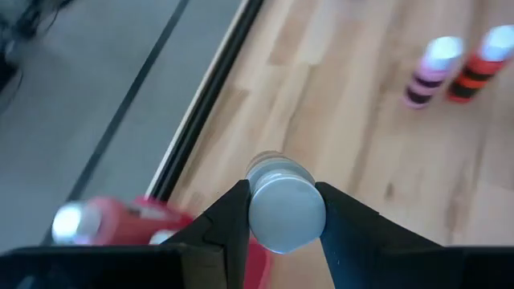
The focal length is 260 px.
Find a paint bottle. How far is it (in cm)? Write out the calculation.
Position in the image: (443, 51)
Endpoints: (419, 63), (444, 79)
Apparent size = sqrt((444 - 419)^2 + (79 - 63)^2) = 30 px
True size: about 3.1 cm
Distance = focal length * true size / apparent size = 260 * 3.1 / 30 = 26.9 cm
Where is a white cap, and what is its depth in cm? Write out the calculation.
Position in the image: (496, 47)
Endpoints: (496, 26), (496, 61)
Apparent size = 61 - 26 = 35 px
True size: about 3.2 cm
Distance = focal length * true size / apparent size = 260 * 3.2 / 35 = 23.8 cm
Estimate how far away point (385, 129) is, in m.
0.338
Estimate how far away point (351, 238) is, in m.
0.072
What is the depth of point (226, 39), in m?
0.437
